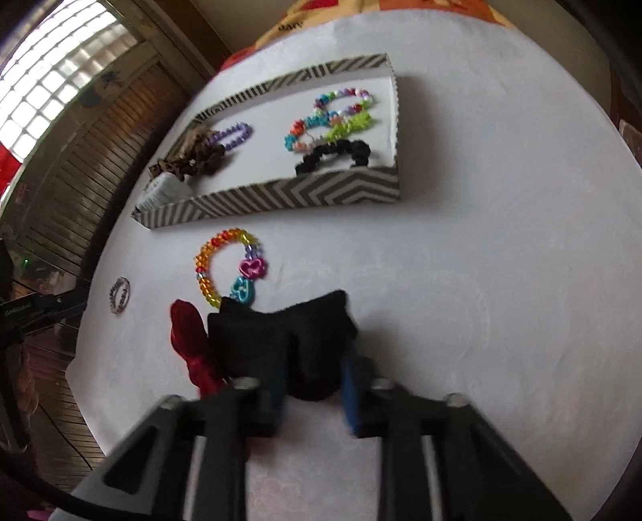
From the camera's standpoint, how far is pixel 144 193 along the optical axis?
0.867 ft

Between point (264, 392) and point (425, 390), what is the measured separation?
88mm

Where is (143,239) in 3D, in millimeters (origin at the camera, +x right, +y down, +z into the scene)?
(-242, -49, 294)

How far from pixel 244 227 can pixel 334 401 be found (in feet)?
0.517

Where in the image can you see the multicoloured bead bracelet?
(225, 269)

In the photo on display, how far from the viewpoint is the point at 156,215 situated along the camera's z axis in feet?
0.804

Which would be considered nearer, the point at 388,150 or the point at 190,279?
the point at 388,150

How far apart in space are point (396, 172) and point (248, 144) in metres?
0.212

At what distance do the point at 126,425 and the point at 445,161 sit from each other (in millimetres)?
416

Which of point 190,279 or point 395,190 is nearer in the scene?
point 395,190

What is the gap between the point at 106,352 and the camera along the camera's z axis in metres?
0.245

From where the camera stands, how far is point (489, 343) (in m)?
0.106

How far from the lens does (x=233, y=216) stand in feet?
0.724

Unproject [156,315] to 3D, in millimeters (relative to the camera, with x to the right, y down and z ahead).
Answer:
(-159, 43, 217)

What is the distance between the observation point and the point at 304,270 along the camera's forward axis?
0.167 meters

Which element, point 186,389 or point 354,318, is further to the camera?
point 186,389

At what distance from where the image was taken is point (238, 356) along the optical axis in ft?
0.442

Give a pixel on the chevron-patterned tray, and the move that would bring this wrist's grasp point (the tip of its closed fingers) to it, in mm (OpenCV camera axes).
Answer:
(281, 196), offset (-23, -94, 49)

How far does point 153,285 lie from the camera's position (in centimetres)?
23.8
